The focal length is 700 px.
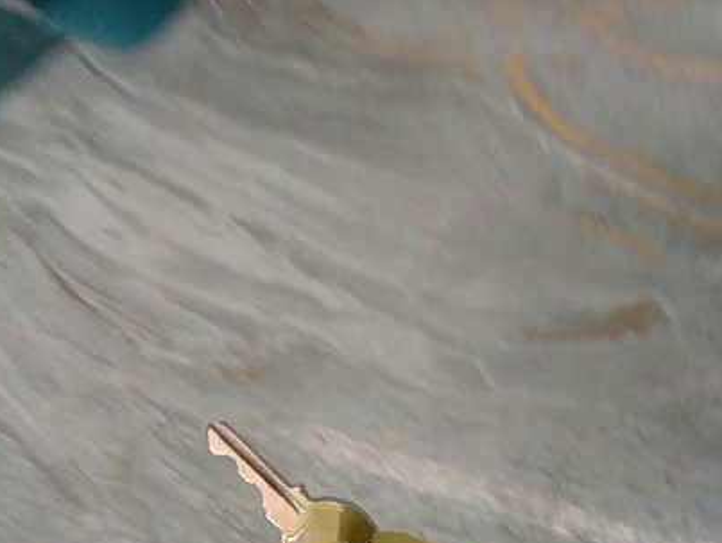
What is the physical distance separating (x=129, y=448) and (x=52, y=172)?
0.250 ft

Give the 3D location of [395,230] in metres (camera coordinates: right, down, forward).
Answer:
(0.007, -0.008, 0.142)

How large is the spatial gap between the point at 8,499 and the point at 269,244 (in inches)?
5.16

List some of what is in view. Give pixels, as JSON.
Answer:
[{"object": "tiny pale-bladed key", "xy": [253, 475]}]

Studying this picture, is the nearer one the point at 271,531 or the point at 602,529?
the point at 602,529

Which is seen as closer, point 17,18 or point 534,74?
point 534,74

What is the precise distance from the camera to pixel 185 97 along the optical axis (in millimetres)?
162

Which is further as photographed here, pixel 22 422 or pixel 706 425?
pixel 22 422

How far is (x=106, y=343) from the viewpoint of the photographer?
184mm

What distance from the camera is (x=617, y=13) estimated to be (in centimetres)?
11.9

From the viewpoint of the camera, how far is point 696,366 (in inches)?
4.65

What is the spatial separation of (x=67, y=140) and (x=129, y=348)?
0.184 ft

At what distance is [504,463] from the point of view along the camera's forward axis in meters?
0.136

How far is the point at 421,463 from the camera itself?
0.144 meters

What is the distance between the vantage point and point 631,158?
0.120 metres

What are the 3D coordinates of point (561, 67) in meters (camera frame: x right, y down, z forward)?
(0.035, -0.035, 0.124)

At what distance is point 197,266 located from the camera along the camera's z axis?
16.6cm

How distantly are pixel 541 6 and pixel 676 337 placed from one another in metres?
0.062
